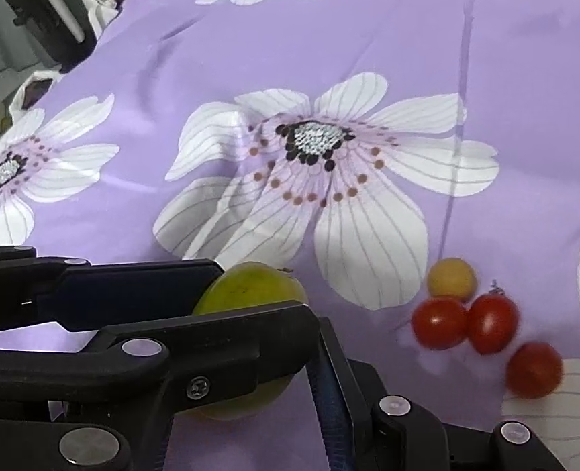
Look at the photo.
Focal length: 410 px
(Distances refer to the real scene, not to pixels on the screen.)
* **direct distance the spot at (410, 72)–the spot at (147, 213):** 10.3 inches
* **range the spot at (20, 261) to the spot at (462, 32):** 18.0 inches
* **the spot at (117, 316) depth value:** 4.3 inches
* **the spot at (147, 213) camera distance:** 10.9 inches
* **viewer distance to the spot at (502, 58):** 13.9 inches
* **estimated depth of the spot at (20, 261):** 3.9 inches
